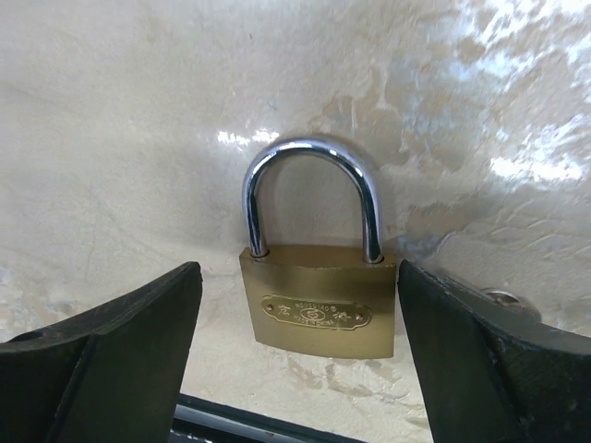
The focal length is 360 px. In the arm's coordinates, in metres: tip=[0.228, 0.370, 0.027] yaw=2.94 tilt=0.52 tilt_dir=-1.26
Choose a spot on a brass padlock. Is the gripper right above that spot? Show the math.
Brass padlock: pixel (319, 309)
Where the gripper would land: (299, 270)
Gap right in the image: about 0.008 m
Gap up in the image: about -0.018 m
Image right, in the arm's axes = (cos(yaw), sin(yaw)) = (cos(2.94), sin(2.94)) = (-0.980, 0.200)
Image up, in the arm's axes = (-sin(yaw), cos(yaw)) = (-0.200, -0.980)
Move = gap right * image right + gap up * image up = 0.008 * (-0.980, 0.200) + (-0.018) * (-0.200, -0.980) = (-0.004, 0.019) m
Target = tip + move = (0.228, 0.370) + (-0.004, 0.019) = (0.224, 0.389) m
Length of the move = sqrt((-0.004)^2 + 0.019^2) = 0.019 m
Lined up (within 0.02 m)? 0.019 < 0.02, so yes
